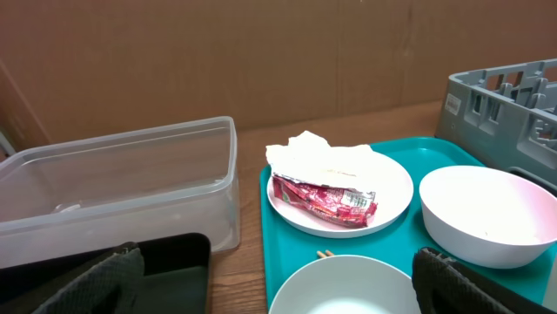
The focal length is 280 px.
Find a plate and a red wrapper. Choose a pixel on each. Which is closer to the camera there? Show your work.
Plate: at (392, 179), depth ≈ 38.2 cm
Red wrapper: at (341, 206), depth ≈ 33.0 cm
Compare the depths: 33.0 < 38.2
Closer to the camera: red wrapper
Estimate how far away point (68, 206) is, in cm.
44.1
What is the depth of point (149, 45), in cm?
53.0
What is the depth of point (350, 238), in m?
0.316
